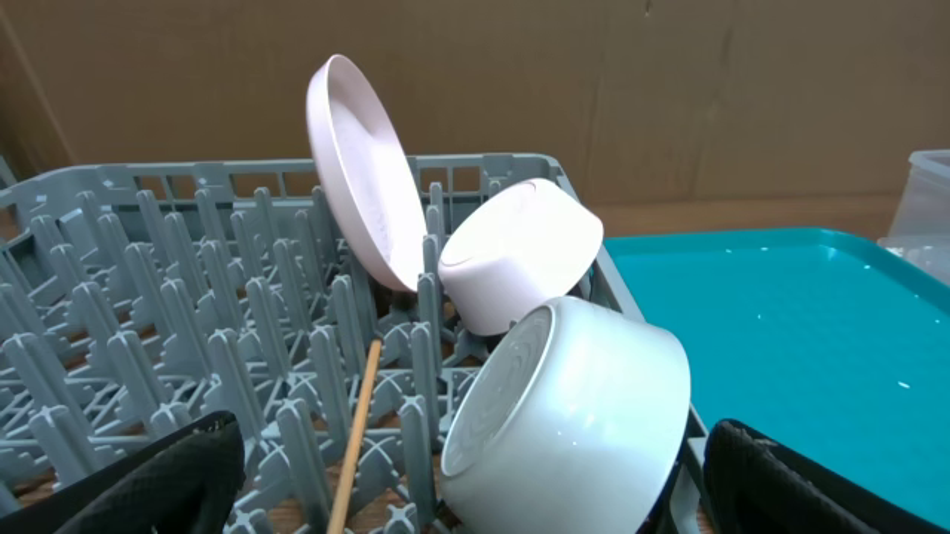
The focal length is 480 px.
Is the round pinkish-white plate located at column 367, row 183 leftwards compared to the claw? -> yes
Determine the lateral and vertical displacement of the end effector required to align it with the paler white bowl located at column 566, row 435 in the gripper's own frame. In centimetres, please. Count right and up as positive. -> +2.9, -4.1
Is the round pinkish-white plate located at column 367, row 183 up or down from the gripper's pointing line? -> down
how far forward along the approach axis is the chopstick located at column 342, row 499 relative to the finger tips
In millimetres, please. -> 93
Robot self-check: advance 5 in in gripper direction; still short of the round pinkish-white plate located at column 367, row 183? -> yes
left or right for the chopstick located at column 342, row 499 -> left
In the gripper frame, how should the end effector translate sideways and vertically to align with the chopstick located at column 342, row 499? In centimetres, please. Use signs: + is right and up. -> -6.7, -13.6
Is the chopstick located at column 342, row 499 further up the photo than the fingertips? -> no
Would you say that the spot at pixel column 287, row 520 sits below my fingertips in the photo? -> yes
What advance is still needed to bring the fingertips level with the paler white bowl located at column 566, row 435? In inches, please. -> 1.6
